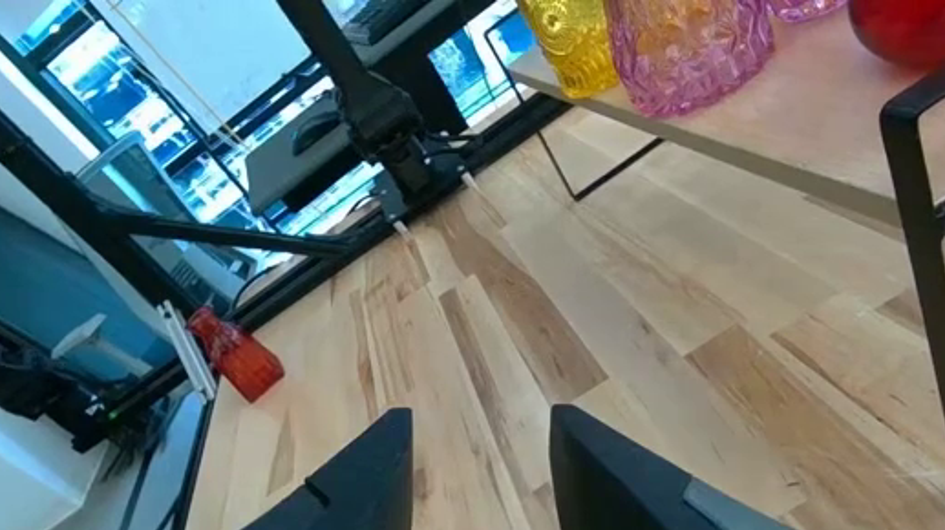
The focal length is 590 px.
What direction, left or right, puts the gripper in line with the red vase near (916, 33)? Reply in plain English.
It's right for the red vase near (916, 33).

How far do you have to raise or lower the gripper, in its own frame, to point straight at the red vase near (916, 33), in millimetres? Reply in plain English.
The up/down offset of the red vase near (916, 33) from the tool axis, in the gripper's own frame, is 79 millimeters up.

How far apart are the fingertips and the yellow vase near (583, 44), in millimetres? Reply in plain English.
I'd put it at 309 millimeters.

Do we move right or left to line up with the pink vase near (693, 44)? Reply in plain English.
Looks like right.

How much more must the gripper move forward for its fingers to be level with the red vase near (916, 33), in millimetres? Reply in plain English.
123 millimeters along the approach axis.

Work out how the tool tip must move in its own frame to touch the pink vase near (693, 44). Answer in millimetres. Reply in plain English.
Shift 108 millimeters to the right, 83 millimeters up and 197 millimeters forward.

